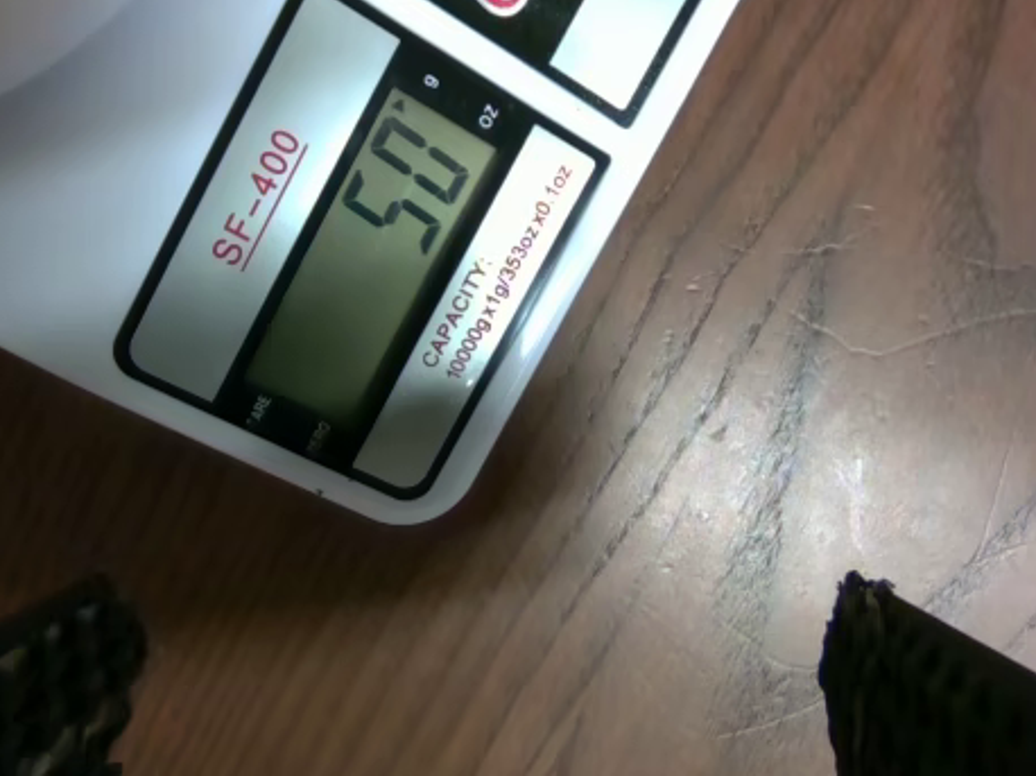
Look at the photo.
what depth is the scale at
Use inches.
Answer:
About 4.6 in.
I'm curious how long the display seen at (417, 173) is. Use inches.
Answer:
About 2.1 in.
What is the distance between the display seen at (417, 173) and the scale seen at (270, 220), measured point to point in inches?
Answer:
About 1.0 in.
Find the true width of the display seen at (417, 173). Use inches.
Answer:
About 0.8 in.
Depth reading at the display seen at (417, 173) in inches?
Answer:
About 4.7 in.
